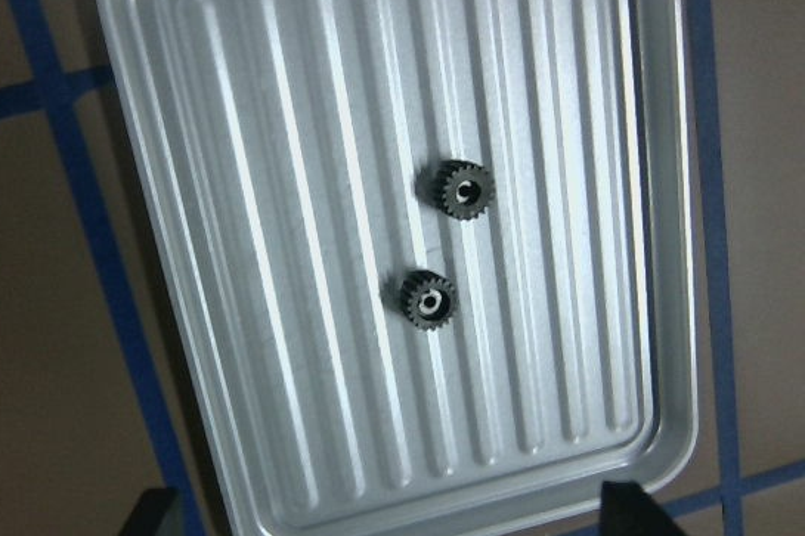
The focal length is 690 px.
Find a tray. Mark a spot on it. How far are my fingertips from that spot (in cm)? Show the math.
Where the fingertips would meet: pixel (385, 499), depth ≈ 16.0 cm
Tray: pixel (244, 266), depth ≈ 26.2 cm
Forward = object depth - fingertip depth = 26.2 - 16.0 = 10.2 cm
Right of the fingertips ≈ -4.6 cm
Down from the fingertips ≈ -5.2 cm
Straight-line distance = √(forward² + right² + down²) = √(10.2² + (-4.6)² + (-5.2)²) = 12.3 cm
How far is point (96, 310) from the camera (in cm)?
25.9
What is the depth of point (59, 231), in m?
0.25
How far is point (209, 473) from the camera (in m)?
0.28
